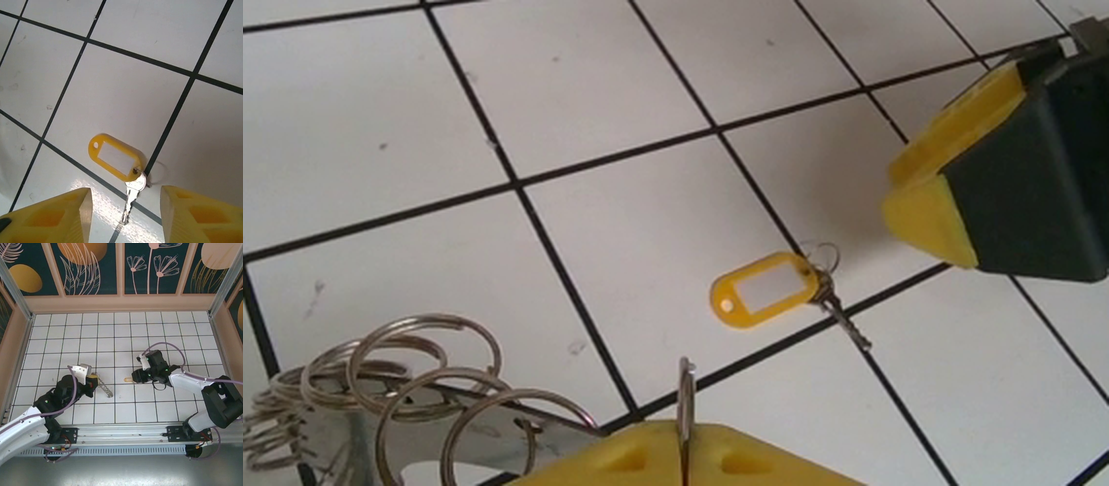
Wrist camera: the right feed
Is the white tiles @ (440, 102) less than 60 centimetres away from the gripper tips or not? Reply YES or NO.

YES

